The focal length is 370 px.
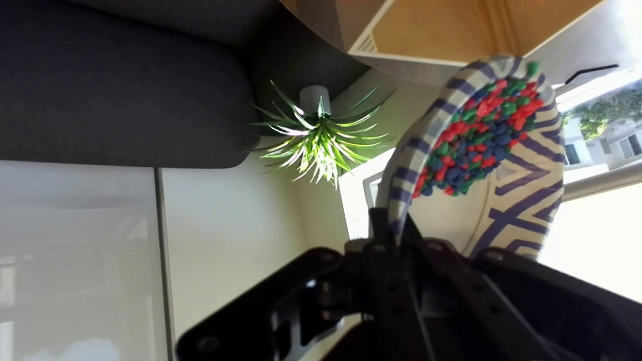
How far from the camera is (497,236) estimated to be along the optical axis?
0.690 ft

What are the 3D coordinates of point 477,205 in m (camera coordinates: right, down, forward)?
(0.089, 0.014, 0.212)

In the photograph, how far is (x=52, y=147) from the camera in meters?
0.822

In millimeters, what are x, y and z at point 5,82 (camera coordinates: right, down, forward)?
(-635, -197, 734)

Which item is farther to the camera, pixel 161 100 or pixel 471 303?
pixel 161 100

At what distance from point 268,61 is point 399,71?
699mm

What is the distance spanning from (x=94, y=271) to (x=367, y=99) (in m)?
0.771

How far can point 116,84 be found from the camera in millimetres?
846

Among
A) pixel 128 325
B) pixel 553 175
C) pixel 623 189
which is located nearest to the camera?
pixel 553 175

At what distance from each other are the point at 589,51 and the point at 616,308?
381 millimetres

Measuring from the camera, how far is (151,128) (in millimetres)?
895

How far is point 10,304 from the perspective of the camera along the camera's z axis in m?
0.756

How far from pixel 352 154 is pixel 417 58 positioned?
670mm

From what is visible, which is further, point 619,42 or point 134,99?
point 134,99

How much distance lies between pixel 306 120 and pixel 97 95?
1.556ft

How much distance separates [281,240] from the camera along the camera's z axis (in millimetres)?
1071

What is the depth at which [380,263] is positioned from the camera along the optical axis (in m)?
0.115

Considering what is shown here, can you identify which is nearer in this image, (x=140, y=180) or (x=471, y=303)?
(x=471, y=303)

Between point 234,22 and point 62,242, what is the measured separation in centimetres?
68.6

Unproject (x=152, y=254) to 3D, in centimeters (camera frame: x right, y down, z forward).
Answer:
(-42.2, 18.0, 90.8)

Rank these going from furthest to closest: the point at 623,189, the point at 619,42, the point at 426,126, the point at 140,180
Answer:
the point at 140,180 → the point at 623,189 → the point at 619,42 → the point at 426,126

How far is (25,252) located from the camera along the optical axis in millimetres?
792

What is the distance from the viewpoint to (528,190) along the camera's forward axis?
20.6cm
